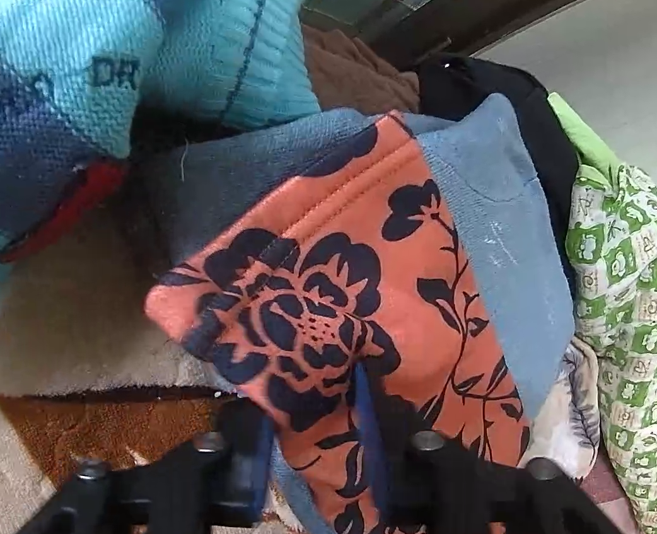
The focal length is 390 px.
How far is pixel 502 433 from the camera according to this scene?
0.20 m

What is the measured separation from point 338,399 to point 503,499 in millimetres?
68

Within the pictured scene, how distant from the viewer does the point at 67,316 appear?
0.12 m

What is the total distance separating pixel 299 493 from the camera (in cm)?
12.7

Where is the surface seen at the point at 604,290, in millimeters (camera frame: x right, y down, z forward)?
(296, 25, 338)

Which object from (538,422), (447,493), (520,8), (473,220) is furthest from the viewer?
(520,8)

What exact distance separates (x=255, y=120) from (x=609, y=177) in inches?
15.63

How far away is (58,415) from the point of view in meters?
0.11

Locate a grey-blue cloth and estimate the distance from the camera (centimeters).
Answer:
(497,214), 23.9 centimeters

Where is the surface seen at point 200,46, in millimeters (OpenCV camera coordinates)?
(-42, -75, 110)

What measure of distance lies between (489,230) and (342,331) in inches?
5.75

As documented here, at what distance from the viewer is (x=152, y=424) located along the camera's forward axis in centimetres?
13.2

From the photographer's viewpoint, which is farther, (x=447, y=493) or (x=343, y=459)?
(x=343, y=459)

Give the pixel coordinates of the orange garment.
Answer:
(314, 290)

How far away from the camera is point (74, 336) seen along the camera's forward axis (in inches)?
4.77

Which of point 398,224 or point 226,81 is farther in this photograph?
point 398,224

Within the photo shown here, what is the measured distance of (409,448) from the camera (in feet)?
0.26

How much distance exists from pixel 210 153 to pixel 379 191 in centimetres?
6.5

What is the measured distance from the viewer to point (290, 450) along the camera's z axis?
11.4cm
